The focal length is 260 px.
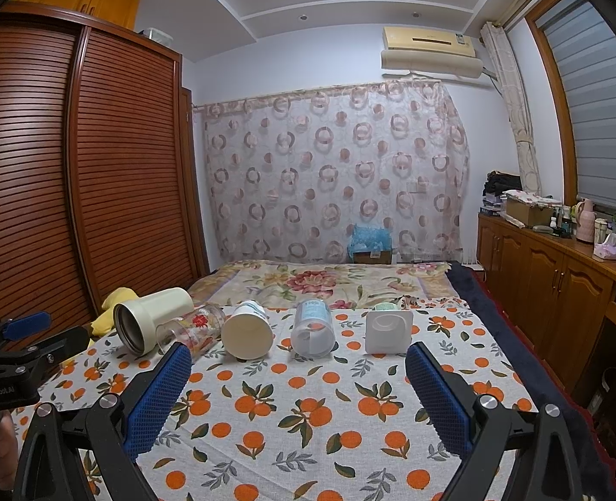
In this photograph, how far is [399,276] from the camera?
1.338m

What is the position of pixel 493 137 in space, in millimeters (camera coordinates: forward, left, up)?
(1747, -1621, 1023)

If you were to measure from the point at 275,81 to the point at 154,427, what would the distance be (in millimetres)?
2529

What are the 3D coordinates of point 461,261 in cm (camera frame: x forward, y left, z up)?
(201.5, -133.1, -6.7)

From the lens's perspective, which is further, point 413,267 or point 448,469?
point 413,267

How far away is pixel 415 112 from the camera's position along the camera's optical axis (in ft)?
6.068

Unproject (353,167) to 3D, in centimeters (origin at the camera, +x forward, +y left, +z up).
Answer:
(209.5, -37.7, 68.9)

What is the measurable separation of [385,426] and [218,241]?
244.9 centimetres

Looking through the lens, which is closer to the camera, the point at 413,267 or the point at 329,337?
the point at 329,337

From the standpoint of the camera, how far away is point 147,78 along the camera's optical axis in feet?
3.101

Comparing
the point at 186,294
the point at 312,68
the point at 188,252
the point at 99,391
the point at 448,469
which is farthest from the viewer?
the point at 312,68

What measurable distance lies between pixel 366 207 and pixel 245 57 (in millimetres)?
1857

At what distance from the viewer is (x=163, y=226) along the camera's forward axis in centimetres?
120.8

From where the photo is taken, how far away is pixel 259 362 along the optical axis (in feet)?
1.092

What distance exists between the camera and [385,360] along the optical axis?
0.317m

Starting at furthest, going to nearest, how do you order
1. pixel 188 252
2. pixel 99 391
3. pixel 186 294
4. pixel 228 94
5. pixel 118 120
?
pixel 228 94 > pixel 188 252 > pixel 118 120 > pixel 186 294 > pixel 99 391

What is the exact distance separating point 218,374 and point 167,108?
1437 millimetres

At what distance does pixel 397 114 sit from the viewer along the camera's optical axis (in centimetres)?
189.5

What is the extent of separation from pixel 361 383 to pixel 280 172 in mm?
2117

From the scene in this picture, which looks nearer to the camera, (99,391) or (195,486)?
(195,486)

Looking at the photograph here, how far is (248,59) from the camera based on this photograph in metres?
2.000

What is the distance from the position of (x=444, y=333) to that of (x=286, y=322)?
0.862 feet

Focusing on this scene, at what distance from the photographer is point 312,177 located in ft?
7.122
